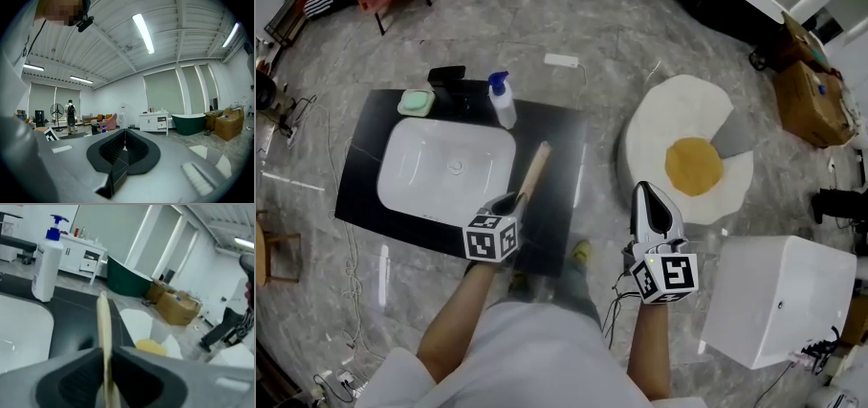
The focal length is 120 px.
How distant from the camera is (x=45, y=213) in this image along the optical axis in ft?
4.60

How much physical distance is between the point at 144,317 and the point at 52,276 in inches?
50.62

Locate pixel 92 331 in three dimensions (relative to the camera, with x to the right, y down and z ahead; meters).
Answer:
(-0.072, 0.056, 0.241)

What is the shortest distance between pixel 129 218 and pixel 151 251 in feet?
3.33

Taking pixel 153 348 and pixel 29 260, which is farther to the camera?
pixel 29 260

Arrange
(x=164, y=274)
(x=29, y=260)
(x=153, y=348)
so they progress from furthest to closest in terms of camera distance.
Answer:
(x=164, y=274), (x=29, y=260), (x=153, y=348)

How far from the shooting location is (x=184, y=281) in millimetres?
3882

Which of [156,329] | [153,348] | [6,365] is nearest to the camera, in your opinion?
[6,365]

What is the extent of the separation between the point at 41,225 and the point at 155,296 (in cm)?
283.3

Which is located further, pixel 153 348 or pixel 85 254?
pixel 85 254

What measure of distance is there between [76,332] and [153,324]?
1.29m

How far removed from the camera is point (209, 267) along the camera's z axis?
409.6cm

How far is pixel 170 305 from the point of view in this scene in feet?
7.85

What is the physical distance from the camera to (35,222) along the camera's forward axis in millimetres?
1402

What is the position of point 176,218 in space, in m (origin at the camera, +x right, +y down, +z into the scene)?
(1.439, -2.293, 2.584)

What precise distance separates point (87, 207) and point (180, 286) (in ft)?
12.04

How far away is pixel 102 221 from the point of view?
6.607 feet

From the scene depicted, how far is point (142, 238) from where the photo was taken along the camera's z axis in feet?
8.17

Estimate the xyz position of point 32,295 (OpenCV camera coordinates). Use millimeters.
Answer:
(-222, -20, 220)

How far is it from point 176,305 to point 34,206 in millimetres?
3362

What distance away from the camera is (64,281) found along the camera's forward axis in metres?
1.80

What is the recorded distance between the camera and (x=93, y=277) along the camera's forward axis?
2079 mm

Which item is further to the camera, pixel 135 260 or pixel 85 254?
pixel 135 260
